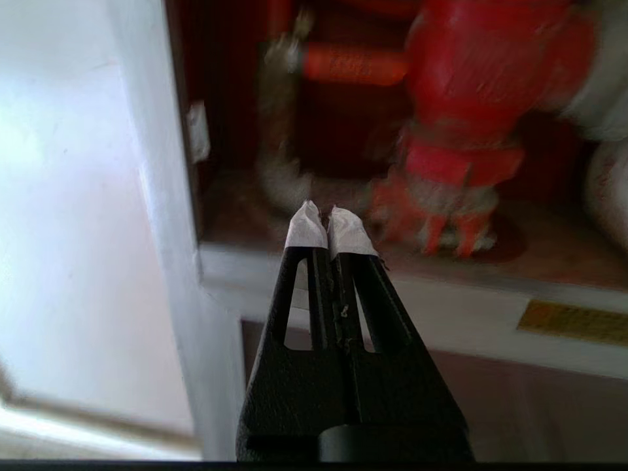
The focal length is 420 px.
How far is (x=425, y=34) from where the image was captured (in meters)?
0.28

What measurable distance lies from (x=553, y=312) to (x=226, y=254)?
250 mm

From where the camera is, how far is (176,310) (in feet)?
1.28

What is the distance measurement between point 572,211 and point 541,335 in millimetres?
155

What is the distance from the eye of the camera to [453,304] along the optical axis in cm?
33.3

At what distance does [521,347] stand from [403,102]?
0.23 m

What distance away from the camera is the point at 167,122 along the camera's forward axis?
0.28 meters

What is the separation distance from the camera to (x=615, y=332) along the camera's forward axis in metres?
0.32

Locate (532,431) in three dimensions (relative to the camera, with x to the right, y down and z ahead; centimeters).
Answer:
(20.6, 18.5, 41.1)

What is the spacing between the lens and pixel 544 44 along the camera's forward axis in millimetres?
266

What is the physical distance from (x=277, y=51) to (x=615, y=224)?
29.2 centimetres

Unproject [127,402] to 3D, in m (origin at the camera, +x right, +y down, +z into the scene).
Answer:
(-0.426, 0.382, 0.951)

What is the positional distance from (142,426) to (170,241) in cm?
85.3

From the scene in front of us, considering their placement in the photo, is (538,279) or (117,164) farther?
(117,164)

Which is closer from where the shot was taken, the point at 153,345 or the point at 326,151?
the point at 326,151

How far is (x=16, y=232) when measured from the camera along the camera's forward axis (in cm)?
68.3

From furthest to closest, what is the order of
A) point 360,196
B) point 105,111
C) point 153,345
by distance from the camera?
point 153,345 > point 105,111 > point 360,196

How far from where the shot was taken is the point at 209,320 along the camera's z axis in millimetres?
391

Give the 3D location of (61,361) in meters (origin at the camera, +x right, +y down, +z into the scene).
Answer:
(-0.549, 0.275, 0.900)

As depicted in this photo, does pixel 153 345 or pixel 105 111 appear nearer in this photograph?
pixel 105 111

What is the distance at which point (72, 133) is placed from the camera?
54.9 centimetres

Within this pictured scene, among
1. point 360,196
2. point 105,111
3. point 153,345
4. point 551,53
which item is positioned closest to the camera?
point 551,53

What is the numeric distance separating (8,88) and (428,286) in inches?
22.15
